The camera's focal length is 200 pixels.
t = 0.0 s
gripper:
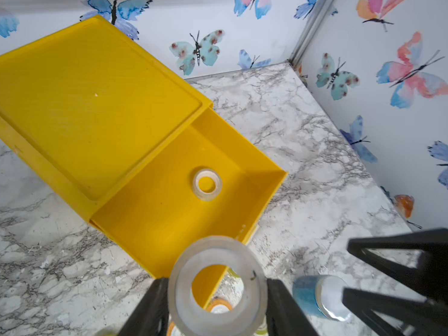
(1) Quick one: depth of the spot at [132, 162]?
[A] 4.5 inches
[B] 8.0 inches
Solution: [B]
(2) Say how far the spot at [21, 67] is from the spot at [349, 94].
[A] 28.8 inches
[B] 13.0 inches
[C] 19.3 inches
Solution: [A]
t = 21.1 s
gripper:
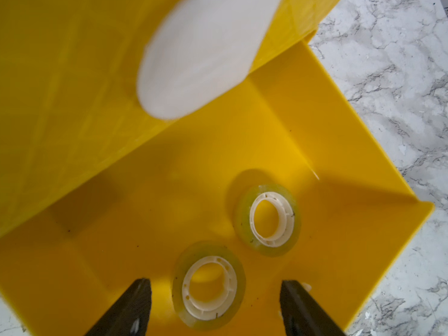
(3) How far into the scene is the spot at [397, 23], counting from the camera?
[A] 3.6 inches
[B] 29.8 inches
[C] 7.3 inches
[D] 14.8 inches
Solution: [D]
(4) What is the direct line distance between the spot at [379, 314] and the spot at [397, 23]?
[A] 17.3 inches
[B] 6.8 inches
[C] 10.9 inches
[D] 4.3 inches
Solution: [A]
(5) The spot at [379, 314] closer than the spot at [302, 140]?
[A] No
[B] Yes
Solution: [A]
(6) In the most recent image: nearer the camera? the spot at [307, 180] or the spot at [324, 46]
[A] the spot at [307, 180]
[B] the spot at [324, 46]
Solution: [A]
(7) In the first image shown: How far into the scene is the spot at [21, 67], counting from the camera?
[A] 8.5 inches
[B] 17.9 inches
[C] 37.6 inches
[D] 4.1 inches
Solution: [A]
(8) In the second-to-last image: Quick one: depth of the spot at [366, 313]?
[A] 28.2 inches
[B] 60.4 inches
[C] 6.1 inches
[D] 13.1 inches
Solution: [C]
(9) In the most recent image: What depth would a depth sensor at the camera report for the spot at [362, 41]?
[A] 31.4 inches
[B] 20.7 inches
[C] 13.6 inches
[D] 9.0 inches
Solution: [C]
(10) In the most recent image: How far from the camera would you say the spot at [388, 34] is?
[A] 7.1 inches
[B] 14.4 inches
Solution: [B]
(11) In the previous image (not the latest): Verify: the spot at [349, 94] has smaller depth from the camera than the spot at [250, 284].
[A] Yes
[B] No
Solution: [B]
